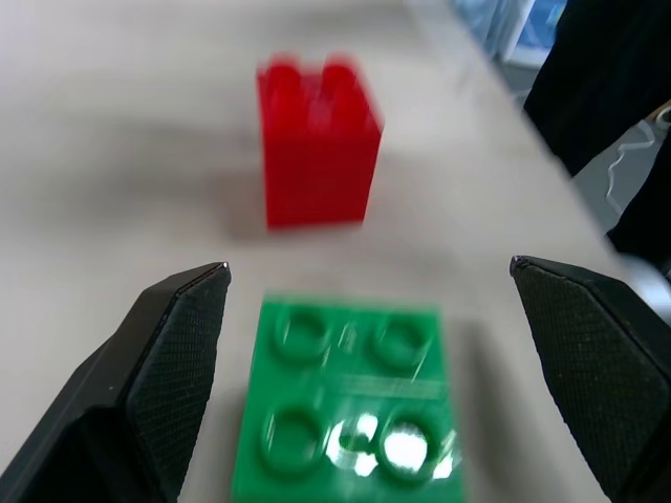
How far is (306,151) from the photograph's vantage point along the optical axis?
0.357ft

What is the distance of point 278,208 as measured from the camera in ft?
0.400

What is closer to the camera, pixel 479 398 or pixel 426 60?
pixel 479 398

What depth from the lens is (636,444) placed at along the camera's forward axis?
0.060 meters

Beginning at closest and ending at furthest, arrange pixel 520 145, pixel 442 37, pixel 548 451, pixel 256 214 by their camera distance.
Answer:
1. pixel 548 451
2. pixel 256 214
3. pixel 520 145
4. pixel 442 37

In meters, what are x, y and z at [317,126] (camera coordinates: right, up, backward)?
(-0.005, 0.033, -0.106)

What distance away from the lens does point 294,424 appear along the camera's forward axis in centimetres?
6.9

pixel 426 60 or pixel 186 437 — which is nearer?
pixel 186 437

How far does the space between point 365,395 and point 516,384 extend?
5.1 cm

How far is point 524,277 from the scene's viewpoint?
3.81 inches

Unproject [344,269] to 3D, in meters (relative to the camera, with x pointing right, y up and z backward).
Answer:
(0.003, -0.005, -0.122)

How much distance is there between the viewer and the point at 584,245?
140 mm

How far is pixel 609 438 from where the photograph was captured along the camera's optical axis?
0.066 metres

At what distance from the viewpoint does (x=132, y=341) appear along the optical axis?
0.064 metres

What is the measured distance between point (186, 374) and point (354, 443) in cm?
3.2

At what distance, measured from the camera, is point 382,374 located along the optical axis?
7.6 centimetres

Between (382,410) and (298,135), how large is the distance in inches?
2.70

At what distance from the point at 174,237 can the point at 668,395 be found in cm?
11.7

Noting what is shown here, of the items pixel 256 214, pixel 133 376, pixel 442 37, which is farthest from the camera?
pixel 442 37

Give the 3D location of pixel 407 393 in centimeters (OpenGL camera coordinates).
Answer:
(1.3, -2.5, -7.4)

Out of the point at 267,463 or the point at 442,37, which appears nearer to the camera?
the point at 267,463

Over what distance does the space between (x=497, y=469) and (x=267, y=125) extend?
9.8 cm

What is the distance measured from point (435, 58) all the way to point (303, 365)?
0.194 m
